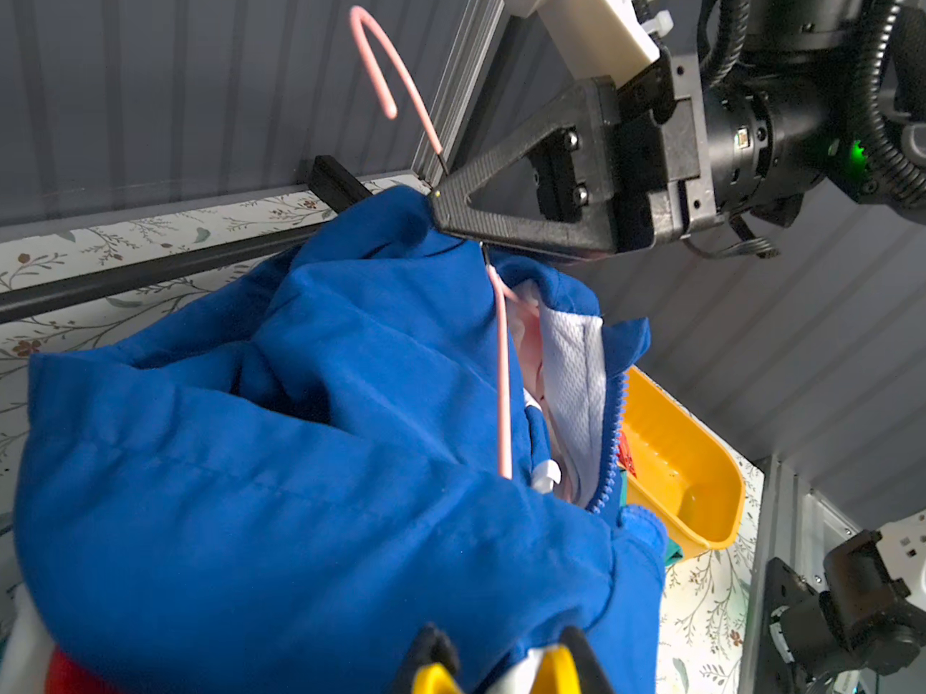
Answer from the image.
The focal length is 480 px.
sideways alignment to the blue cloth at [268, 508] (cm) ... left 5.9
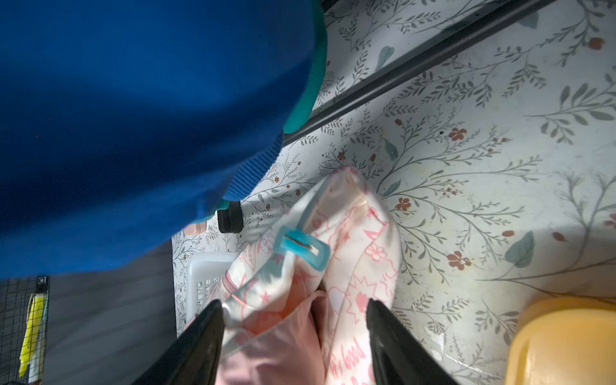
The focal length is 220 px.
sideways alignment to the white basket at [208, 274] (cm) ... left 16.9
